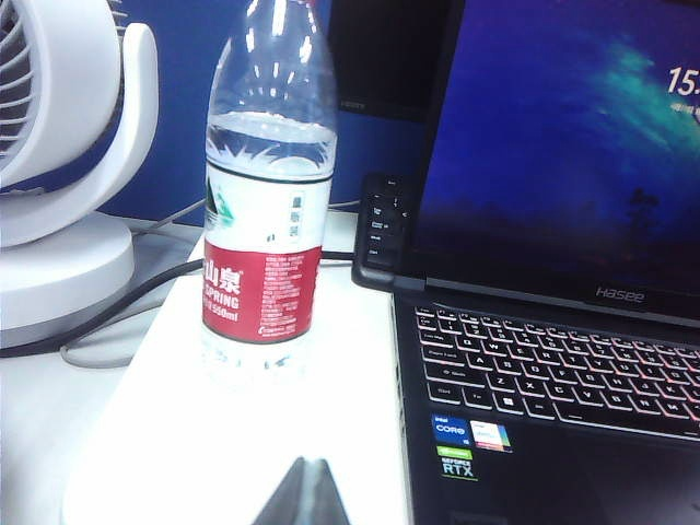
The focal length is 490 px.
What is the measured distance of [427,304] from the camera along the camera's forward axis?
14.85 inches

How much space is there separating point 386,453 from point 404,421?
0.02m

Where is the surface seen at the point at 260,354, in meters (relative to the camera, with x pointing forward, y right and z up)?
(0.265, -0.053, -0.049)

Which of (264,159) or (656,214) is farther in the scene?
(656,214)

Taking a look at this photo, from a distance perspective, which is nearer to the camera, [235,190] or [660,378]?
[235,190]

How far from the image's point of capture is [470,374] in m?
0.30

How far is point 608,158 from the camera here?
1.174 ft

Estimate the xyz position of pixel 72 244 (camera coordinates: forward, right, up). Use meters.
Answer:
(0.421, -0.242, 0.016)

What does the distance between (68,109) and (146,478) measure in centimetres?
25.3

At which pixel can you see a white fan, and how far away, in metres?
(74, 201), 0.406 metres

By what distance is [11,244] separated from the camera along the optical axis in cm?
38.6

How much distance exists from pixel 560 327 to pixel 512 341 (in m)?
0.05

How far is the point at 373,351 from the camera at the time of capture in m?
0.32

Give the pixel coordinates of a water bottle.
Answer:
[268,197]

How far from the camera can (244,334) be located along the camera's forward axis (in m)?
0.26

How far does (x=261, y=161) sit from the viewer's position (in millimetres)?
219

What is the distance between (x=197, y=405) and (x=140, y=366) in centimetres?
4.4

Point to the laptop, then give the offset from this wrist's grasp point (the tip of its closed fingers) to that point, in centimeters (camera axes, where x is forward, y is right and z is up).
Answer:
[547, 373], offset (22.3, 12.9, -3.2)

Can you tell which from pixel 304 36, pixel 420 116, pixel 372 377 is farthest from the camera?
pixel 420 116

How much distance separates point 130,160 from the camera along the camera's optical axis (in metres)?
0.41
